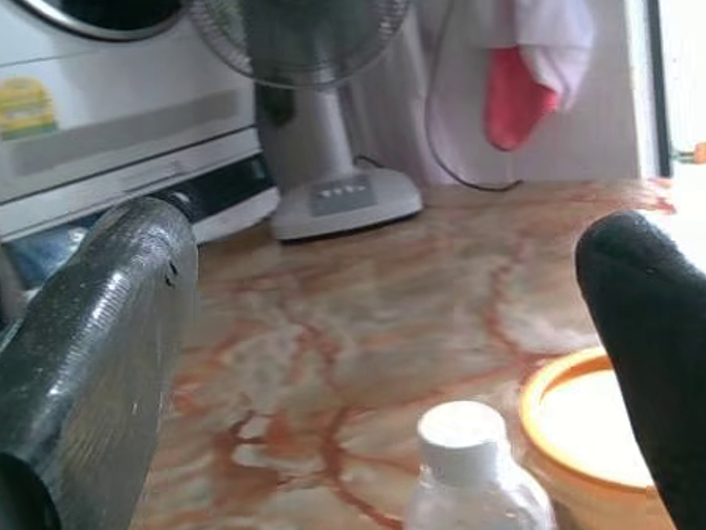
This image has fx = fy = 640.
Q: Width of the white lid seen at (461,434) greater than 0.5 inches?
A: yes
